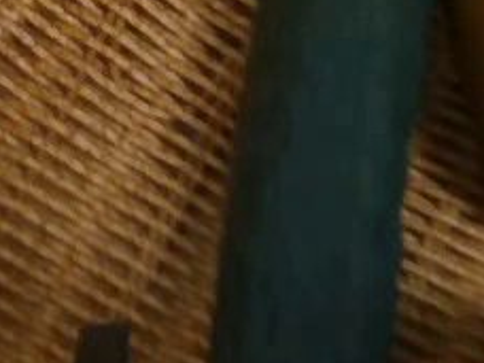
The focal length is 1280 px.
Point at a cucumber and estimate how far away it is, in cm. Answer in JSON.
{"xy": [338, 62], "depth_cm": 27.8}
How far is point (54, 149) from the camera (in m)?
0.31
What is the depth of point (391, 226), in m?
0.27
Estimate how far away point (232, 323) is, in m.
0.26
